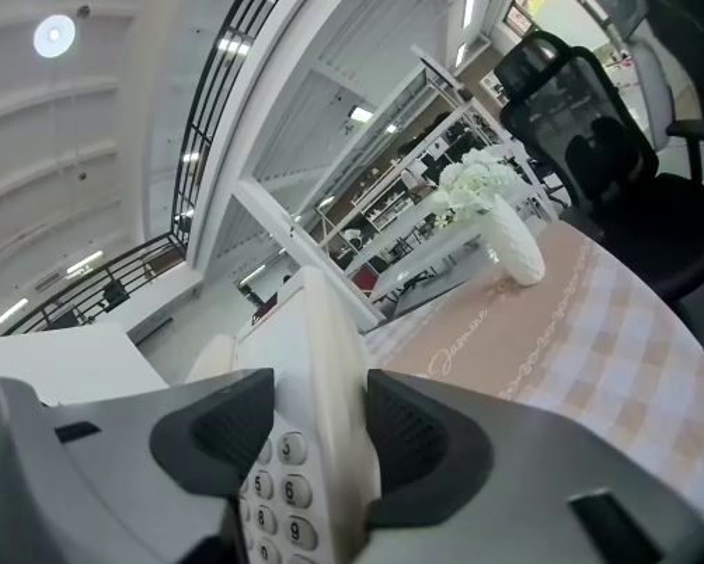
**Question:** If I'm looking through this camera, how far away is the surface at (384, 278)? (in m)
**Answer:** roughly 2.58 metres

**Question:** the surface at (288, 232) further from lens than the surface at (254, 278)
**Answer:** no

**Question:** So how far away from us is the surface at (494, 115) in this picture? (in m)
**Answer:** roughly 3.77 metres

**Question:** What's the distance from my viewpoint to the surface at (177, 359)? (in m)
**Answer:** roughly 3.39 metres

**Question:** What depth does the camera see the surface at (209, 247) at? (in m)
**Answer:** roughly 2.86 metres

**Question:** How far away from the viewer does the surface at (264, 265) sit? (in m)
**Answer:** roughly 5.20 metres

